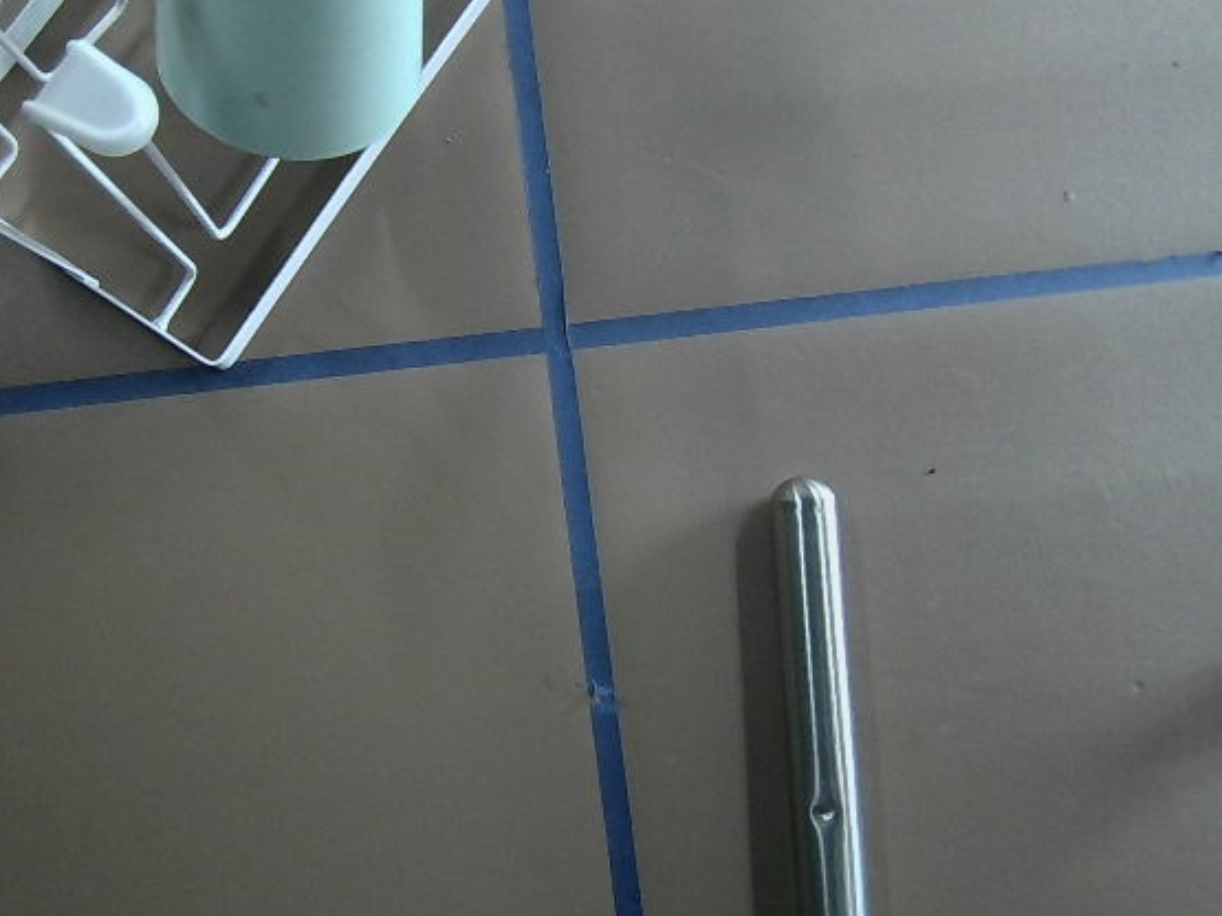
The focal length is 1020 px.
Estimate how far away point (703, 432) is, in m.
0.384
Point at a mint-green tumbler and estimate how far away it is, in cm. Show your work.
Pixel: (287, 25)
Edges: (157, 36), (421, 36)
Size in pixels = 421 - 157 = 264 px
True size ≈ 7.0 cm
Depth = focal length * true size / size in pixels = 1020 * 7.0 / 264 = 27.0 cm
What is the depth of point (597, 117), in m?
0.387
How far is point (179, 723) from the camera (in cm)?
36.6
